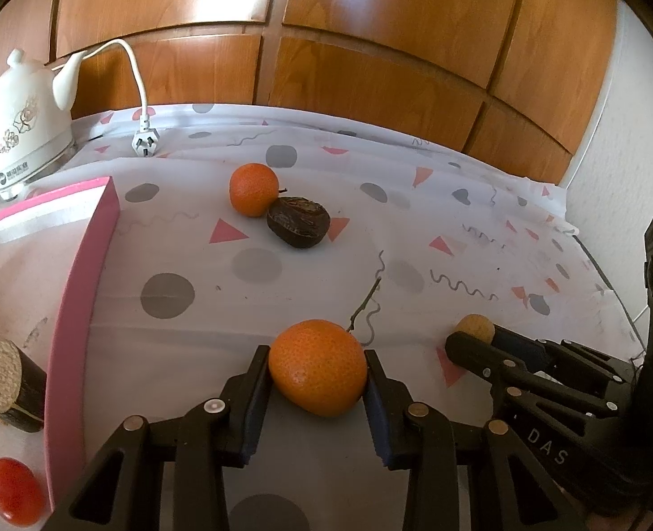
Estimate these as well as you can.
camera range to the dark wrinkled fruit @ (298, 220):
169 millimeters
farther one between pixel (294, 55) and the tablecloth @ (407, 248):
Pixel (294, 55)
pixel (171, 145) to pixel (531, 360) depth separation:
140 millimeters
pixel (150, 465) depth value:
50 millimeters
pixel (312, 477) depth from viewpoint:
83 millimeters
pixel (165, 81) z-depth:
286 millimeters
